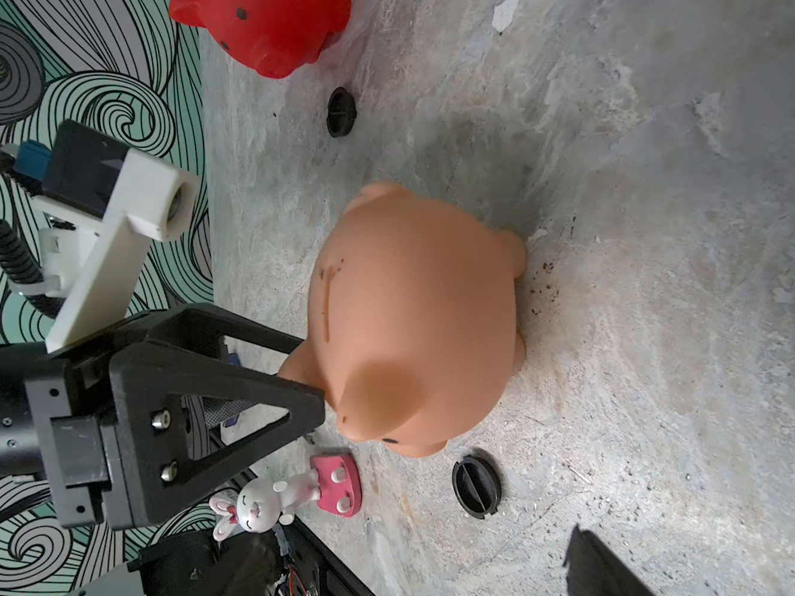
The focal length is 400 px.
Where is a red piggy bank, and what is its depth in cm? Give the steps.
Location: (271, 17)
Edge pixels: (190, 25), (345, 25)
Span in the image = 345 − 190 = 155 px
Real span ≈ 11.6 cm
Depth = focal length × real span ÷ span in the image = 400 × 11.6 ÷ 155 = 29.9 cm
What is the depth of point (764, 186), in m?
0.147
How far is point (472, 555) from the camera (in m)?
0.258
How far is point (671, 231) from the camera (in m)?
0.168
